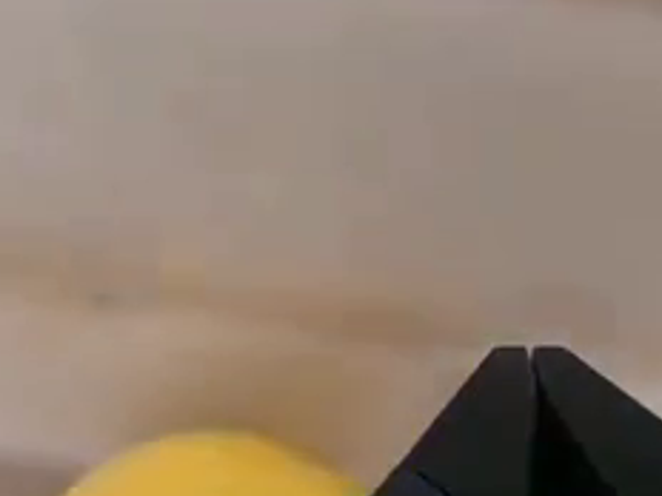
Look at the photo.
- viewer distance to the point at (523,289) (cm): 11.7
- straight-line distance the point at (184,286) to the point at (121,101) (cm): 2.8
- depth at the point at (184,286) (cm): 12.4
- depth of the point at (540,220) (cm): 11.0
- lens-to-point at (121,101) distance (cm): 10.8
